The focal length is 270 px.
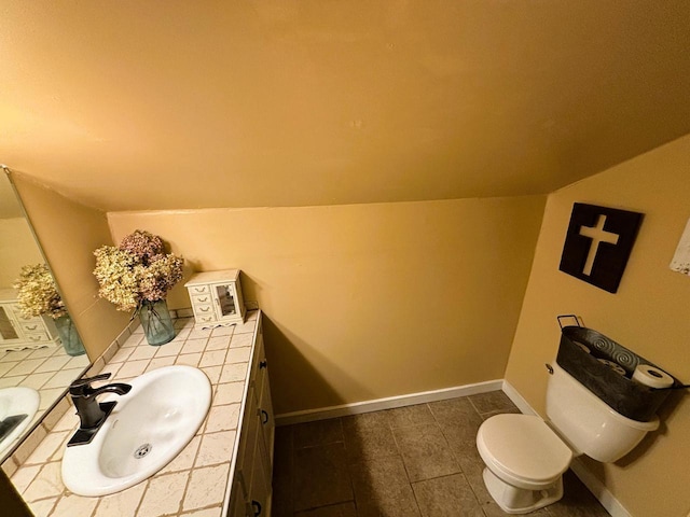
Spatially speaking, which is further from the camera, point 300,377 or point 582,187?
point 300,377

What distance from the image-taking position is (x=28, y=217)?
914mm

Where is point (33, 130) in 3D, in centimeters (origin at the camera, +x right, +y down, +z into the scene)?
(-84, -34, 74)

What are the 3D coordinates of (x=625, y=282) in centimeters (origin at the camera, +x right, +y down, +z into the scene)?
(124, 11, 121)

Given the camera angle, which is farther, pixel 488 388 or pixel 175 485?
pixel 488 388

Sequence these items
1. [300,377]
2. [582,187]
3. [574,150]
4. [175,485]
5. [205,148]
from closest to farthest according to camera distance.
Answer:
[175,485], [205,148], [574,150], [582,187], [300,377]

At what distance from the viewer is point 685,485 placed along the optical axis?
1065mm

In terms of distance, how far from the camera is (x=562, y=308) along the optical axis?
1540 millimetres

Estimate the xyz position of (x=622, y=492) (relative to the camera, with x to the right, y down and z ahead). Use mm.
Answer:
(1311, 1107, 1298)

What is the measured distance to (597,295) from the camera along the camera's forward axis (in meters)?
1.34

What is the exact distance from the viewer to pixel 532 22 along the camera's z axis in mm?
599

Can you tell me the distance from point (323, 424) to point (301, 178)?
1612 mm

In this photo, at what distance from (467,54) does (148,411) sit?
1527mm

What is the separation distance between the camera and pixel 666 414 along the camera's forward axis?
3.63 feet

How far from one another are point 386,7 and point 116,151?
2.87 feet

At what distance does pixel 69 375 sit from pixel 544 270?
230 centimetres

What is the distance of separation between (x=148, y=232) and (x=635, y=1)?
5.74 feet

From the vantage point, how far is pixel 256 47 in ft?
1.96

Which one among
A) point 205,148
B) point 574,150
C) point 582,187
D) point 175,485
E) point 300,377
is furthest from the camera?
point 300,377

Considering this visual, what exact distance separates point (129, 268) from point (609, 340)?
7.05 ft

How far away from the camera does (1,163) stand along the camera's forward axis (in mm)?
848

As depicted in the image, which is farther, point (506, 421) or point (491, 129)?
point (506, 421)

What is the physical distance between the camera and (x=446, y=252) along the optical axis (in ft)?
5.28
